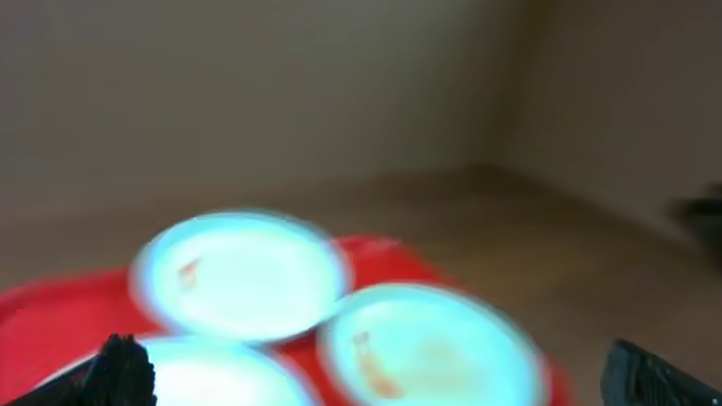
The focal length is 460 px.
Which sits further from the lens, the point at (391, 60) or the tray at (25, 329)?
point at (391, 60)
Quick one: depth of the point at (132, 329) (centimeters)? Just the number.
36.7
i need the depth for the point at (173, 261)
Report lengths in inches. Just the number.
17.0
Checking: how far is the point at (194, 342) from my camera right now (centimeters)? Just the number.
34.9
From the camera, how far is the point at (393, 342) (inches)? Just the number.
16.0
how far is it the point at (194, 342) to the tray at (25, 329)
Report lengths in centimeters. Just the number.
12.6
